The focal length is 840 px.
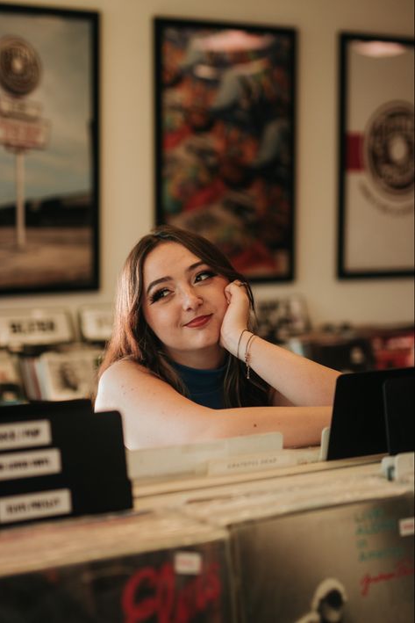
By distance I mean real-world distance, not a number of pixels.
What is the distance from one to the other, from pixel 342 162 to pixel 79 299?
5.12 ft

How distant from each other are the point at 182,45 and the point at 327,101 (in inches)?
33.4

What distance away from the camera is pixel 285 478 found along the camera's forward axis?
3.51 ft

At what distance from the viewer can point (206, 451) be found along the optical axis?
3.54 ft

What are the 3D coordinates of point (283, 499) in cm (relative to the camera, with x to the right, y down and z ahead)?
(9, 22, 97)

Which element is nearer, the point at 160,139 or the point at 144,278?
the point at 144,278

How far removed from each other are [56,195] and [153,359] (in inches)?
76.6

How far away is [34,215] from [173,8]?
1.18m

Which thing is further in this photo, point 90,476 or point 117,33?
point 117,33

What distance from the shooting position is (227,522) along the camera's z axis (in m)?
0.90

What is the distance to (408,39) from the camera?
449 cm

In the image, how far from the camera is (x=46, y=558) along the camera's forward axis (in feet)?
2.71

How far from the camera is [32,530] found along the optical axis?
0.92 m

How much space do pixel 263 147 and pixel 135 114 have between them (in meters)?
0.69

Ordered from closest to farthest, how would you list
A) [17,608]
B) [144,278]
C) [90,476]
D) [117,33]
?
[17,608] < [90,476] < [144,278] < [117,33]

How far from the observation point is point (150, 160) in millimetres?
3947

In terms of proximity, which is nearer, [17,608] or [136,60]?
[17,608]

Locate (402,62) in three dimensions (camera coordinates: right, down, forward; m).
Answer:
(1.04, -1.32, 4.48)

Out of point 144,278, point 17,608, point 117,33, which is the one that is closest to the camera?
point 17,608

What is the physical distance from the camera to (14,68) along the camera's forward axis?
11.9ft

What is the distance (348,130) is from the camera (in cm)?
437

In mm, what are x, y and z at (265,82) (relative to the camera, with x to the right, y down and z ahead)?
(286, -1132, 4156)

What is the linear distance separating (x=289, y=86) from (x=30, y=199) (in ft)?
4.72
